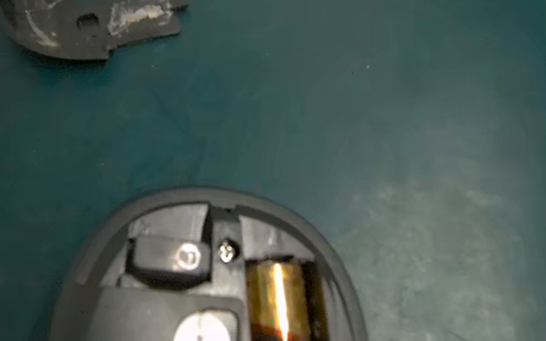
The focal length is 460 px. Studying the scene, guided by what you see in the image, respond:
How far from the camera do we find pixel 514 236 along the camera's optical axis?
5.04 inches

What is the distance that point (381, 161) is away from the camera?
0.13 m

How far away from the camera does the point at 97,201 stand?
0.11 m

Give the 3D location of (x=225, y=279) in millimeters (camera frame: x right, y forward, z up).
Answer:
(-9, 79, -18)

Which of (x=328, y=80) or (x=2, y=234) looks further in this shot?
(x=328, y=80)

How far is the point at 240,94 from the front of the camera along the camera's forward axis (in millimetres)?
133

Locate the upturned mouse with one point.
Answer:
[130,323]

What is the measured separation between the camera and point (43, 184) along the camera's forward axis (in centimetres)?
11.3

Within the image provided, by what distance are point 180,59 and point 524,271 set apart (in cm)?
10.6

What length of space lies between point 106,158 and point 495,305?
10.4cm

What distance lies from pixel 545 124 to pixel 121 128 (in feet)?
0.40

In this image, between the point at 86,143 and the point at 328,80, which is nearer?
the point at 86,143

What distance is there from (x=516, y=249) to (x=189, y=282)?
9.0 centimetres

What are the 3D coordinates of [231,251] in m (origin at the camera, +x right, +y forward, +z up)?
(-0.008, 0.083, -0.014)

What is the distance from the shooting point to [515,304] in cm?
12.0

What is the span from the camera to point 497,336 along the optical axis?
0.12 metres

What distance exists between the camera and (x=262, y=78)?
136mm
